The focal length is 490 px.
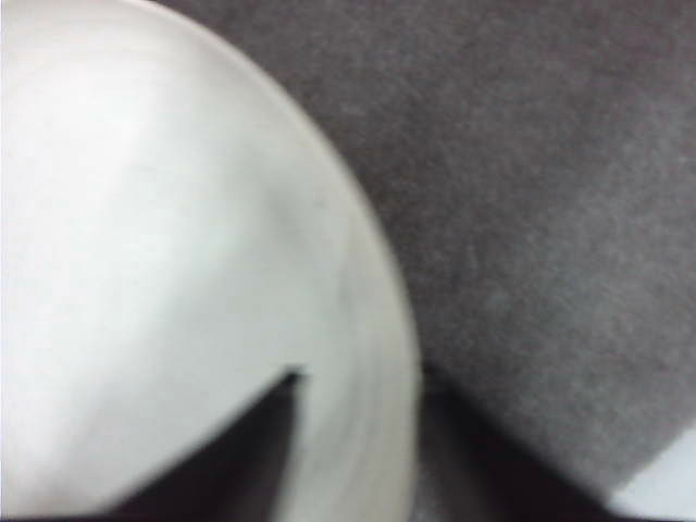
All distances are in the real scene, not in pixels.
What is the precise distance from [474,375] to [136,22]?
13.7cm

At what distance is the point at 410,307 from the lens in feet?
0.45

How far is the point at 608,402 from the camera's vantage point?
0.12 m

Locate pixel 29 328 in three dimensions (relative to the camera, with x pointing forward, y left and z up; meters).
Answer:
(0.179, 0.120, -0.025)

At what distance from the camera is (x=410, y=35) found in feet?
0.41

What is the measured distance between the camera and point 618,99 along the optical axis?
0.11 metres

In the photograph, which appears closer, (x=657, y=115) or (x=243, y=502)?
(x=243, y=502)

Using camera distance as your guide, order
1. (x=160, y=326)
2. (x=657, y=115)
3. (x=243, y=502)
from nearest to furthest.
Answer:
(x=243, y=502), (x=657, y=115), (x=160, y=326)

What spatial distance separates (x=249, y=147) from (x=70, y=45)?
0.07 meters

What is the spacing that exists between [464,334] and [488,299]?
0.01 meters

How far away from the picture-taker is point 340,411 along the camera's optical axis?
0.14 metres

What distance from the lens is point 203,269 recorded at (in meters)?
0.15

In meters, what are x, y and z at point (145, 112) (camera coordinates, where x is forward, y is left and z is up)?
(0.149, 0.065, 0.044)

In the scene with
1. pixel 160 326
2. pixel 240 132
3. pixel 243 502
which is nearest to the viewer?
pixel 243 502

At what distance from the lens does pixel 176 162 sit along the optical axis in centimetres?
14.9

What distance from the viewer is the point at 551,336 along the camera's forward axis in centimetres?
12.6

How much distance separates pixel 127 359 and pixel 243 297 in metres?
0.05

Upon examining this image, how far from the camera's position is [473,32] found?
0.398 ft

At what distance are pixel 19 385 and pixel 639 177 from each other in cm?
21.2

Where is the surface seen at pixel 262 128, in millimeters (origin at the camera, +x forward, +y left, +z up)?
(137, 27, 36)

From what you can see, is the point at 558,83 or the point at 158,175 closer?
the point at 558,83

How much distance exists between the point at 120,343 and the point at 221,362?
1.59 inches

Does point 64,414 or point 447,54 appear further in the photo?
point 64,414
